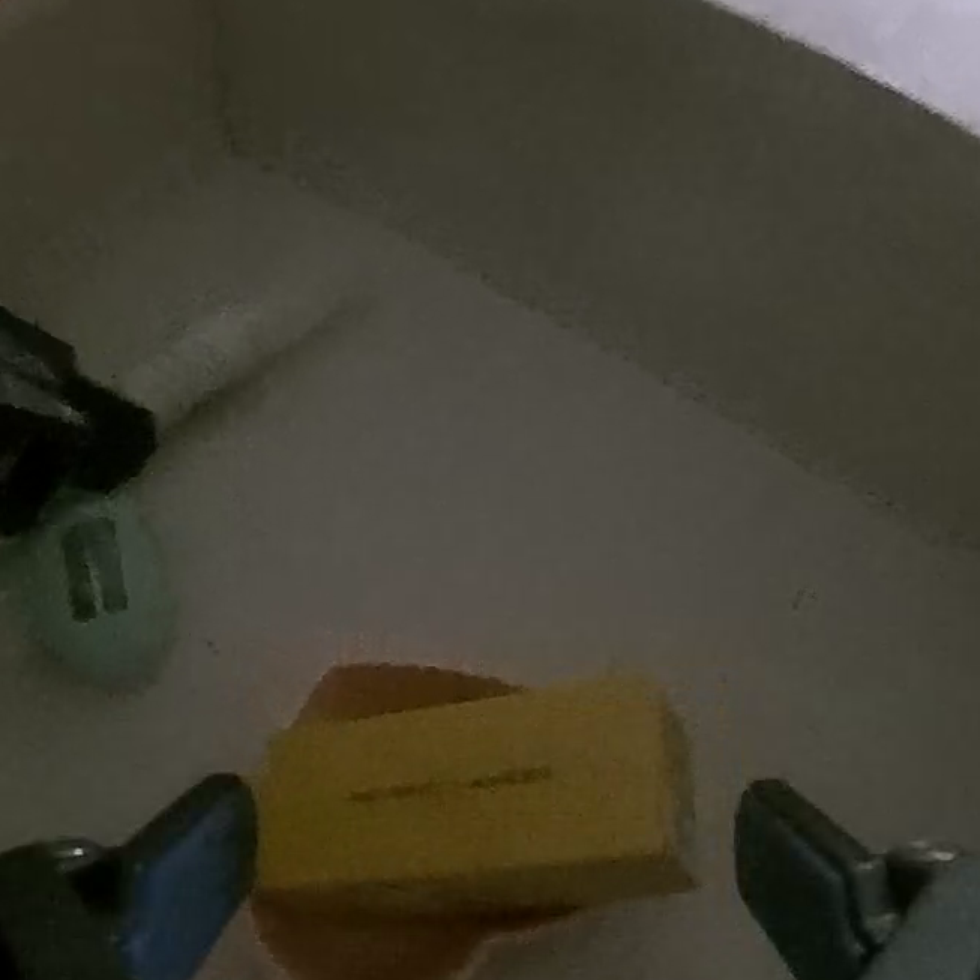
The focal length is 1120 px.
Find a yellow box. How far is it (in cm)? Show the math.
Position in the image: (554, 797)
Endpoints: (456, 703), (484, 909)
Apparent span = sqrt((484 - 456)^2 + (909 - 703)^2) = 208 px
Actual span ≈ 3.5 cm
Depth = focal length * actual span / apparent span = 1120 * 3.5 / 208 = 18.8 cm
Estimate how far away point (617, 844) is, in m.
0.168
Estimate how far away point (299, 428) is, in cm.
26.6
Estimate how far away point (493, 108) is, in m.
0.244
